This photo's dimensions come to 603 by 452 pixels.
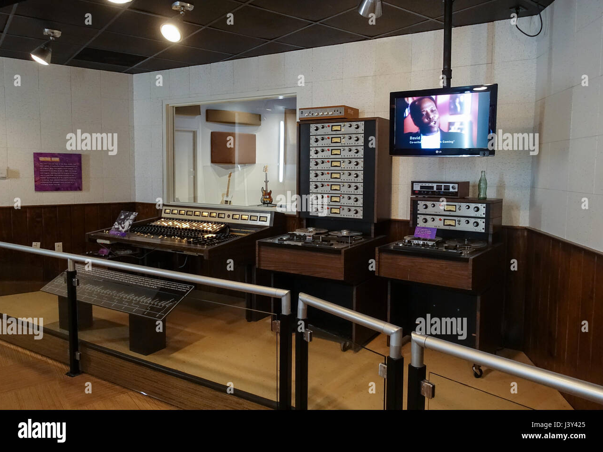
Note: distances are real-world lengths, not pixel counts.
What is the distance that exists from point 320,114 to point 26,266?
269 cm

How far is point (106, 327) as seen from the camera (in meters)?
3.28

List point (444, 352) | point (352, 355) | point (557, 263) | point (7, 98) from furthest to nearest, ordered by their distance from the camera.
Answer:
point (7, 98), point (557, 263), point (352, 355), point (444, 352)

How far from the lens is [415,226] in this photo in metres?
3.99

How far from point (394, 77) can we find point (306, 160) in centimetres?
106

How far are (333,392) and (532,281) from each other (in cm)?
232

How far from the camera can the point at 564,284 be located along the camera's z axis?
3.17 m

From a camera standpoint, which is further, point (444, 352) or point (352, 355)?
point (352, 355)

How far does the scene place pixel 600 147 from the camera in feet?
8.74

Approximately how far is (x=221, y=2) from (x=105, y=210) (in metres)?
3.41

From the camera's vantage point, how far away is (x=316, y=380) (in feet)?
7.59

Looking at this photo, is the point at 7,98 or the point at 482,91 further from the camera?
the point at 7,98

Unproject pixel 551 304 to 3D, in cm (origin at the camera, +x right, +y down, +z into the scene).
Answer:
(172, 54, 341)

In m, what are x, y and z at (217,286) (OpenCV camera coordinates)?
(-0.44, 0.32, 2.62)

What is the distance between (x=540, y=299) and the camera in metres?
3.62

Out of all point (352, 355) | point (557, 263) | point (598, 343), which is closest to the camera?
point (352, 355)

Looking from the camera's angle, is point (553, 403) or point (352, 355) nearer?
point (352, 355)

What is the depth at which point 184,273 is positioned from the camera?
9.05 feet

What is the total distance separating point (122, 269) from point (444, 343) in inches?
85.9

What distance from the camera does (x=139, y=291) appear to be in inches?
120

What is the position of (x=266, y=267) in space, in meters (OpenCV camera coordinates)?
(-0.30, 0.35, 4.15)

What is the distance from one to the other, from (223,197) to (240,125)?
84 centimetres

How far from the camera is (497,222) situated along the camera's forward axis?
149 inches
